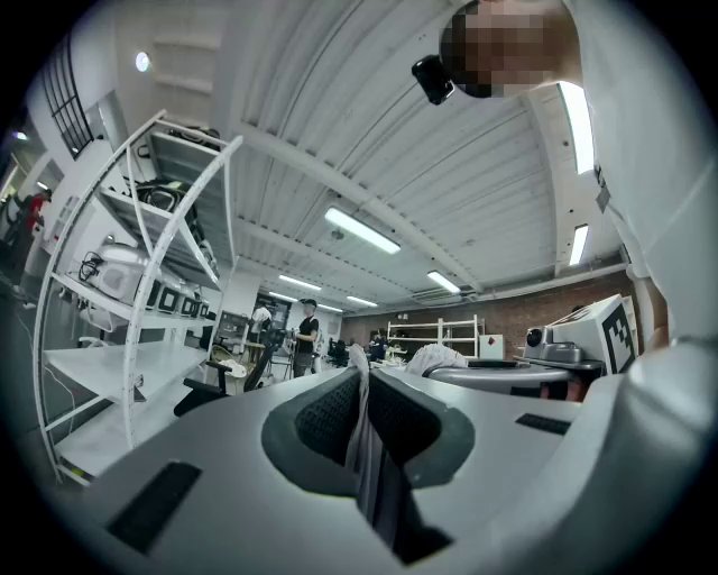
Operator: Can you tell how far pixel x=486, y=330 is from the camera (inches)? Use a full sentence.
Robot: Pixel x=486, y=330 has a depth from the camera of 148 inches.
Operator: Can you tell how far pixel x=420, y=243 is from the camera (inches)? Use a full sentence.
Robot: Pixel x=420, y=243 has a depth from the camera of 100 inches.
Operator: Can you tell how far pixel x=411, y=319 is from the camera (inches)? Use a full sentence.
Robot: Pixel x=411, y=319 has a depth from the camera of 215 inches.
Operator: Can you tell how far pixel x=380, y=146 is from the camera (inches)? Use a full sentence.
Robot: Pixel x=380, y=146 has a depth from the camera of 56 inches.
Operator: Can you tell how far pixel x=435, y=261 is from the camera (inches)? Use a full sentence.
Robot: Pixel x=435, y=261 has a depth from the camera of 129 inches.
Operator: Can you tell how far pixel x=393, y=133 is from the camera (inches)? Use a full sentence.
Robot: Pixel x=393, y=133 has a depth from the camera of 49 inches.
